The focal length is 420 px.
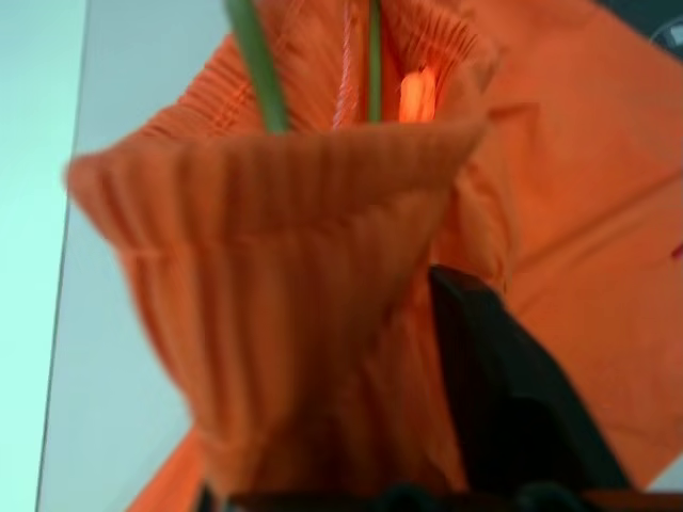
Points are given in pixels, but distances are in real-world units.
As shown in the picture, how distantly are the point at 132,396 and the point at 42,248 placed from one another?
14.3cm

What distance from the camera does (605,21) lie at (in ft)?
0.77

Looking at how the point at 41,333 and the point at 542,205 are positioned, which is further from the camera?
the point at 41,333

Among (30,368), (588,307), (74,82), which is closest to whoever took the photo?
(588,307)

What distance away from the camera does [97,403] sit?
0.758 ft

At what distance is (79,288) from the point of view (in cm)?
26.7

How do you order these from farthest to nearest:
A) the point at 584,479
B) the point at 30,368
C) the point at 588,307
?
the point at 30,368 > the point at 588,307 > the point at 584,479

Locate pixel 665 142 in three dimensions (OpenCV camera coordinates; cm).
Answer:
(16.9, -6.1, 21.3)

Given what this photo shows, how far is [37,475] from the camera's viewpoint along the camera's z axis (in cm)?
22.2

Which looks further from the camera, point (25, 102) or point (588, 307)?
point (25, 102)

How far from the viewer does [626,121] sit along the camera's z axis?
221mm

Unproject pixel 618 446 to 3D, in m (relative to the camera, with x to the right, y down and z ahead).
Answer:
(0.112, 0.077, 0.167)

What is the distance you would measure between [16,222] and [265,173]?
31.8 cm

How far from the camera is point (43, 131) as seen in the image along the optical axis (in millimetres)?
350

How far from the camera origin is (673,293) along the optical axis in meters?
0.18

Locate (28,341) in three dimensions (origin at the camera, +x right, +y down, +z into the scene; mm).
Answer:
(-198, 53, 260)

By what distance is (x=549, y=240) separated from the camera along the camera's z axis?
0.664 feet

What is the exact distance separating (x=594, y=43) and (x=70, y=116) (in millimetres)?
394

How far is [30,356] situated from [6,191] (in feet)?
0.51

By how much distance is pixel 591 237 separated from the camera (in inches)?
7.97

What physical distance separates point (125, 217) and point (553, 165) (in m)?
0.21

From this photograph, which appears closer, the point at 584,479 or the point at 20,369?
the point at 584,479

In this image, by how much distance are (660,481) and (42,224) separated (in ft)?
1.27
